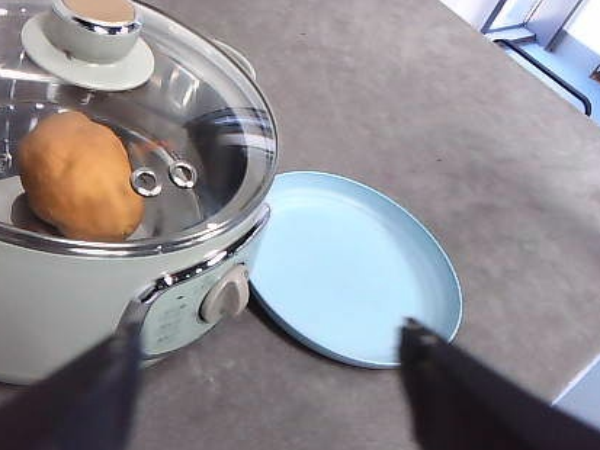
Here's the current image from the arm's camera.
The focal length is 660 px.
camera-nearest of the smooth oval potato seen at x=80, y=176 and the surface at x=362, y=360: the smooth oval potato seen at x=80, y=176
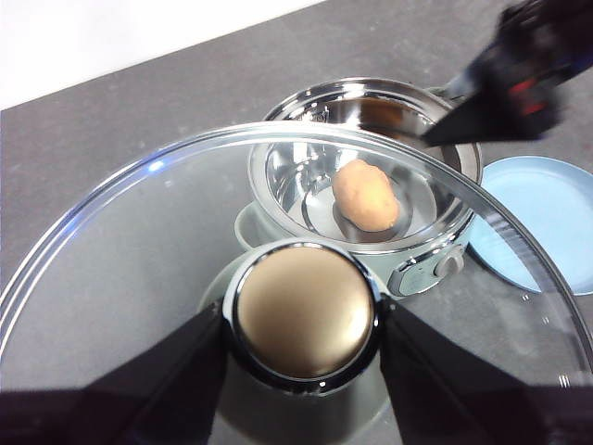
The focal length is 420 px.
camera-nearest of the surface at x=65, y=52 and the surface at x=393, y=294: the surface at x=393, y=294
